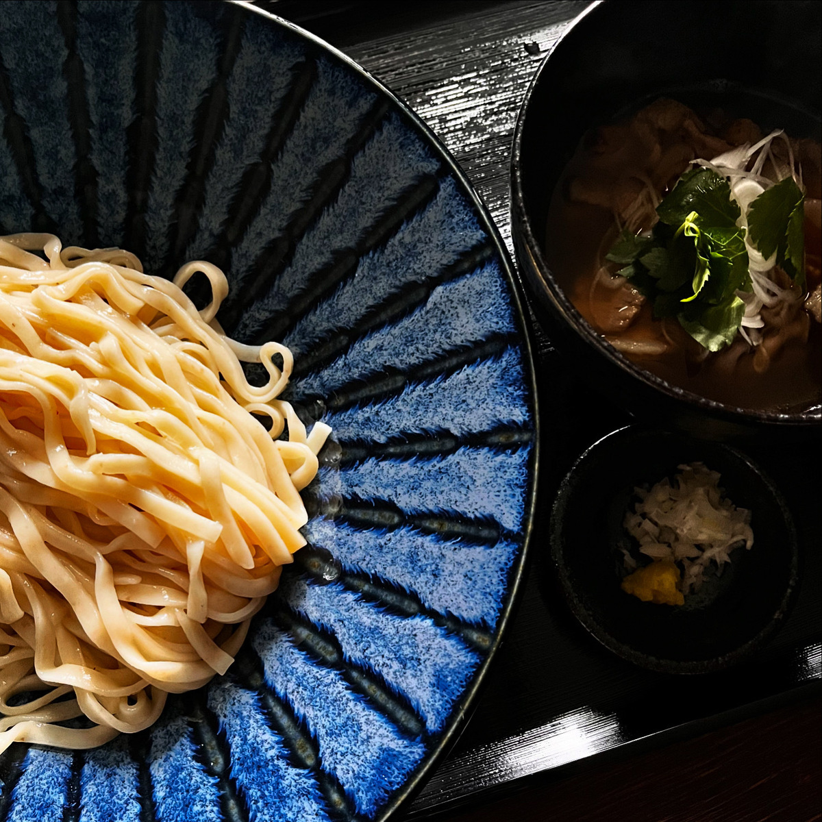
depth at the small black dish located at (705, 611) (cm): 45.0
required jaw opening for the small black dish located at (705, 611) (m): 0.097
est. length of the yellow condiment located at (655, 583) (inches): 0.9
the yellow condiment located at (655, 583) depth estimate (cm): 43.9
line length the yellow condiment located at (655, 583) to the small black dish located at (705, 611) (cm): 2.6
